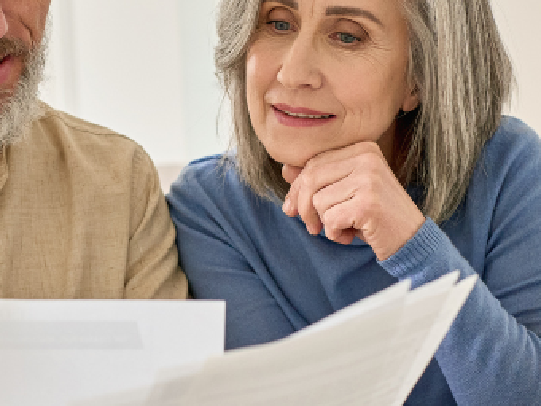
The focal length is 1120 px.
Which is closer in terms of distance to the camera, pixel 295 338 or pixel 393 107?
pixel 295 338

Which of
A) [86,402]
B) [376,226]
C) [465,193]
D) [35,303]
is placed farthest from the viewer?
[465,193]

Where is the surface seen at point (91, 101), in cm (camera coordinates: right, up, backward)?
(-99, 56, -619)

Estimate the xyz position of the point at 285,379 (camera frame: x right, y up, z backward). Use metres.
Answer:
(0.01, -0.11, -0.68)

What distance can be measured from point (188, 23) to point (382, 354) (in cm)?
562

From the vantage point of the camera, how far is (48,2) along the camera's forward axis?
1.27 meters

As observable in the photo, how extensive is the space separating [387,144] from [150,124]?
4871mm

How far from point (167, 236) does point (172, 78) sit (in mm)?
4915

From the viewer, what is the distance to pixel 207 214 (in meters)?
1.43

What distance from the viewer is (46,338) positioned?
766 mm

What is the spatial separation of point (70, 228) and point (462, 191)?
0.48 meters

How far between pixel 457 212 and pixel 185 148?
5.02 m

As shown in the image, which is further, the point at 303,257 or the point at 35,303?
the point at 303,257

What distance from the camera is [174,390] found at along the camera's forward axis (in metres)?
0.64

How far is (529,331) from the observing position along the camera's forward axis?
126 centimetres

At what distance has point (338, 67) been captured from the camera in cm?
129

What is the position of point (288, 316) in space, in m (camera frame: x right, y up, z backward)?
(0.02, -0.14, -1.39)

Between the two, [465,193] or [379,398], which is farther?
[465,193]

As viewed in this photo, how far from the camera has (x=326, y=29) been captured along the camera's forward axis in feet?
4.25

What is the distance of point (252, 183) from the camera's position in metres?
1.40

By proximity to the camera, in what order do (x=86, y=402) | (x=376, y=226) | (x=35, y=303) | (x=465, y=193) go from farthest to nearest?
(x=465, y=193), (x=376, y=226), (x=35, y=303), (x=86, y=402)

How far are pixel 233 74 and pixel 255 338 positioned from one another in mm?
324

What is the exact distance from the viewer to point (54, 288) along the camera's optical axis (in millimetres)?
1340
